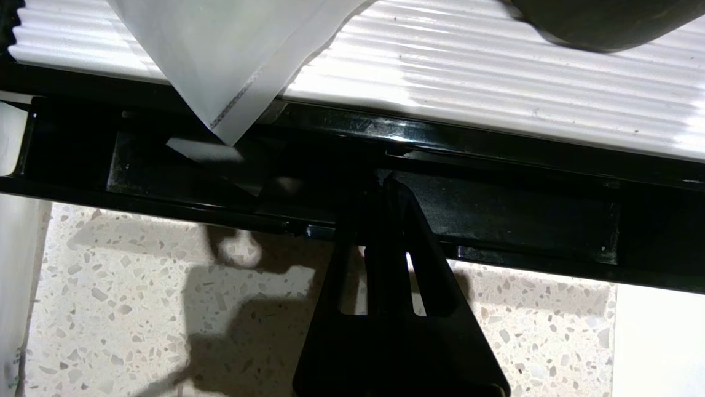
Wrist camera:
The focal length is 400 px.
Input: is the point at (1, 197) behind the point at (410, 205) depth-wise
(A) No (B) Yes
Output: B
Input: What's the spatial distance between the point at (410, 205) and the point at (600, 258)?
(A) 3.4 inches (B) 1.9 inches
Output: A
Input: Estimate how far from the lens the point at (626, 156) is.
(A) 6.5 inches (B) 4.0 inches (C) 16.5 inches (D) 10.3 inches
Output: B
Input: How much distance separates the camera from the point at (687, 138)?
(A) 2.0 inches (B) 0.9 inches (C) 8.7 inches (D) 4.1 inches
Output: D
